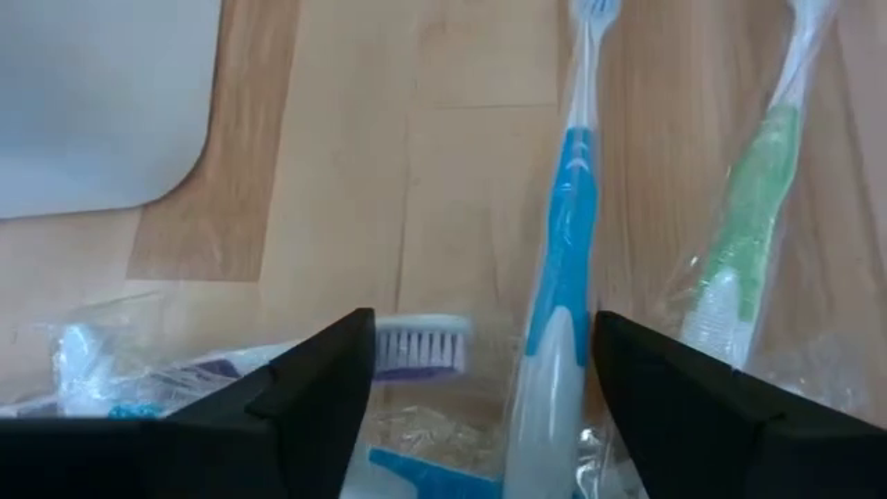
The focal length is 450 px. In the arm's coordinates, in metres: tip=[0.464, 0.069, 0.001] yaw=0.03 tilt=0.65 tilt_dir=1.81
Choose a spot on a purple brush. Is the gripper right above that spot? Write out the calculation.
Purple brush: pixel (409, 344)
Where the gripper would land: (490, 331)
Offset right in the picture ≈ -0.021 m
Offset up in the picture ≈ -0.003 m
Picture right, in the arm's axes = (cos(yaw), sin(yaw)) = (cos(0.03), sin(0.03)) = (1.000, 0.030)
Picture up, in the arm's axes = (-sin(yaw), cos(yaw)) = (-0.030, 1.000)
Move = offset right * picture right + offset up * picture up = -0.021 * (1.000, 0.030) + (-0.003) * (-0.030, 1.000) = (-0.021, -0.004) m
New position = tip + move = (0.464, 0.069) + (-0.021, -0.004) = (0.443, 0.065) m
Length of the move = sqrt((-0.021)^2 + (-0.004)^2) = 0.021 m
Lined up (within 0.02 m)? 0.021 >= 0.02, so no
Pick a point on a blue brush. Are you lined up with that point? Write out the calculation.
Blue brush: pixel (567, 264)
Where the gripper would land: (490, 331)
Offset right in the picture ≈ 0.020 m
Offset up in the picture ≈ 0.015 m
Picture right, in the arm's axes = (cos(yaw), sin(yaw)) = (cos(0.03), sin(0.03)) = (1.000, 0.030)
Picture up, in the arm's axes = (-sin(yaw), cos(yaw)) = (-0.030, 1.000)
Move = offset right * picture right + offset up * picture up = 0.020 * (1.000, 0.030) + 0.015 * (-0.030, 1.000) = (0.020, 0.016) m
New position = tip + move = (0.464, 0.069) + (0.020, 0.016) = (0.484, 0.085) m
Length of the move = sqrt(0.020^2 + 0.016^2) = 0.026 m
Lined up (within 0.02 m)? 0.026 >= 0.02, so no
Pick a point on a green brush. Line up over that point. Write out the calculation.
Green brush: pixel (750, 221)
Where the gripper would land: (490, 331)
Offset right in the picture ≈ 0.069 m
Offset up in the picture ≈ 0.027 m
Picture right, in the arm's axes = (cos(yaw), sin(yaw)) = (cos(0.03), sin(0.03)) = (1.000, 0.030)
Picture up, in the arm's axes = (-sin(yaw), cos(yaw)) = (-0.030, 1.000)
Move = offset right * picture right + offset up * picture up = 0.069 * (1.000, 0.030) + 0.027 * (-0.030, 1.000) = (0.068, 0.029) m
New position = tip + move = (0.464, 0.069) + (0.068, 0.029) = (0.532, 0.098) m
Length of the move = sqrt(0.068^2 + 0.029^2) = 0.074 m
Lined up before moving (within 0.02 m)? 0.074 >= 0.02, so no
